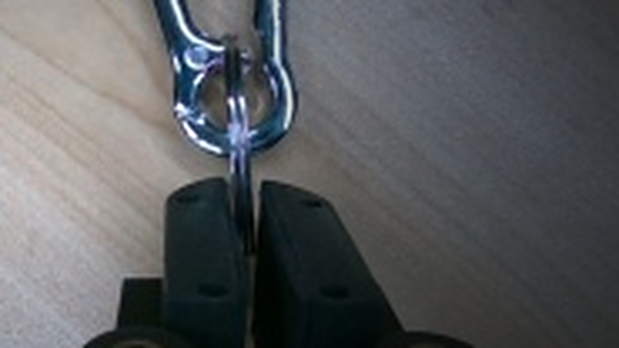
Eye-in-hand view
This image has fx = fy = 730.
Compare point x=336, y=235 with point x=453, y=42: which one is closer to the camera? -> point x=336, y=235
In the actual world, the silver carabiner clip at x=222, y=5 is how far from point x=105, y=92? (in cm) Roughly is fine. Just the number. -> 2
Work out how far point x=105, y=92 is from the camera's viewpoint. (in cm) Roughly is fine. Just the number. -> 11
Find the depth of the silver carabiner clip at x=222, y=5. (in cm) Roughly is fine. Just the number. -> 11
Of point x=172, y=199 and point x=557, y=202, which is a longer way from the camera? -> point x=557, y=202
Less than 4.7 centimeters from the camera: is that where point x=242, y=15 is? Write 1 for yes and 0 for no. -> 0
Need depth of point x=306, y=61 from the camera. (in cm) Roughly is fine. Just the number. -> 12
